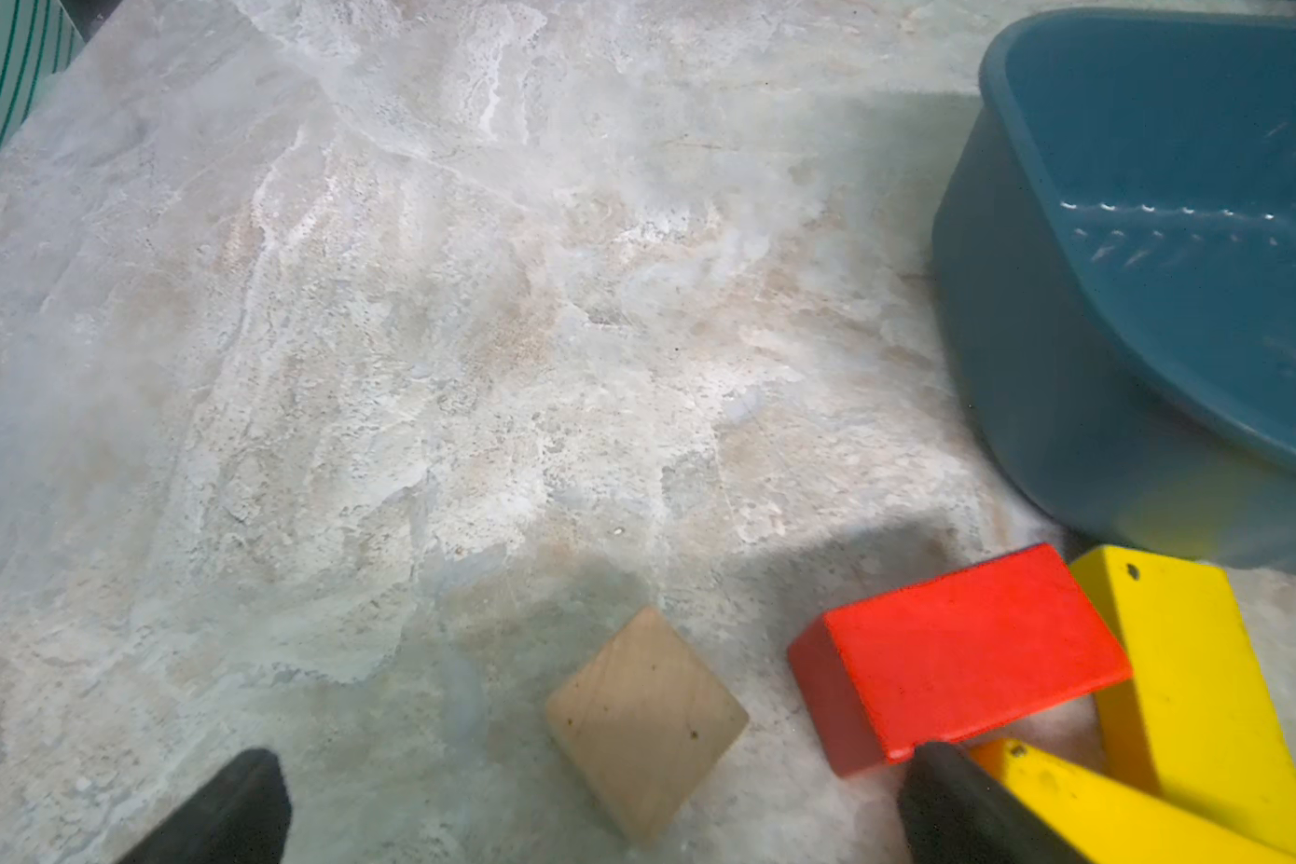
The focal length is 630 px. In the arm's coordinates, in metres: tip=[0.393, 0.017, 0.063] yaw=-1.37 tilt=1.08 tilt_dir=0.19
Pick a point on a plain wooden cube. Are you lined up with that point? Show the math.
Plain wooden cube: at (646, 721)
Spot straight below the gripper: (596, 777)
Gap right in the picture ≈ 0.009 m
Gap up in the picture ≈ 0.008 m
Picture right, in the arm's axes = (cos(yaw), sin(yaw)) = (cos(-1.37), sin(-1.37)) = (0.199, -0.980)
Picture up, in the arm's axes = (-sin(yaw), cos(yaw)) = (0.980, 0.199)
Move = gap right × picture right + gap up × picture up = 0.009 × (0.199, -0.980) + 0.008 × (0.980, 0.199) = (0.010, -0.007) m
Target = tip + move = (0.393, 0.017) + (0.010, -0.007) = (0.403, 0.010) m
Length of the move = √(0.010² + (-0.007)²) = 0.012 m
Lined up (within 0.02 m)? 0.012 < 0.02, so yes
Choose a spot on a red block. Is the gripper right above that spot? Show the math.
Red block: at (961, 651)
Spot straight below the gripper: (596, 777)
Gap right in the picture ≈ 0.072 m
Gap up in the picture ≈ 0.020 m
Picture right, in the arm's axes = (cos(yaw), sin(yaw)) = (cos(-1.37), sin(-1.37)) = (0.199, -0.980)
Picture up, in the arm's axes = (-sin(yaw), cos(yaw)) = (0.980, 0.199)
Move = gap right × picture right + gap up × picture up = 0.072 × (0.199, -0.980) + 0.020 × (0.980, 0.199) = (0.034, -0.067) m
Target = tip + move = (0.393, 0.017) + (0.034, -0.067) = (0.427, -0.050) m
Length of the move = √(0.034² + (-0.067)²) = 0.075 m
Lined up (within 0.02 m)? 0.075 ≥ 0.02, so no
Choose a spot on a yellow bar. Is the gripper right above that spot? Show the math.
Yellow bar: at (1145, 857)
Spot straight below the gripper: (596, 777)
Gap right in the picture ≈ 0.094 m
Gap up in the picture ≈ -0.012 m
Picture right, in the arm's axes = (cos(yaw), sin(yaw)) = (cos(-1.37), sin(-1.37)) = (0.199, -0.980)
Picture up, in the arm's axes = (-sin(yaw), cos(yaw)) = (0.980, 0.199)
Move = gap right × picture right + gap up × picture up = 0.094 × (0.199, -0.980) + (-0.012) × (0.980, 0.199) = (0.007, -0.095) m
Target = tip + move = (0.393, 0.017) + (0.007, -0.095) = (0.400, -0.078) m
Length of the move = √(0.007² + (-0.095)²) = 0.095 m
Lined up (within 0.02 m)? 0.095 ≥ 0.02, so no
